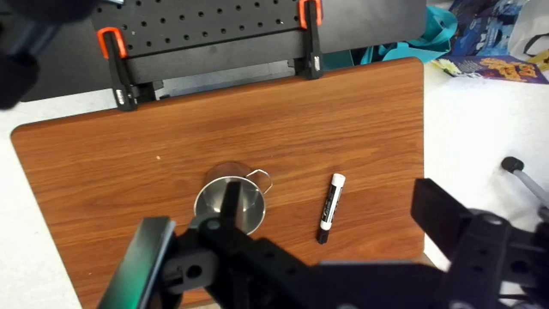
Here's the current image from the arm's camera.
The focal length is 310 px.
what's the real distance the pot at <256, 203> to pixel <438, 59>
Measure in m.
That's roughly 0.987 m.
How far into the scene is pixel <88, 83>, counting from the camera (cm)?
About 44.0 cm.
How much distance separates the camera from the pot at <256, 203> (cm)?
The camera is 47.2 cm from the pot at <256, 203>.
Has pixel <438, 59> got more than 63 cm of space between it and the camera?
yes
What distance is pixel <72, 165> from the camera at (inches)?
Approximately 17.9 in.
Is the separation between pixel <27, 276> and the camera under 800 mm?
no
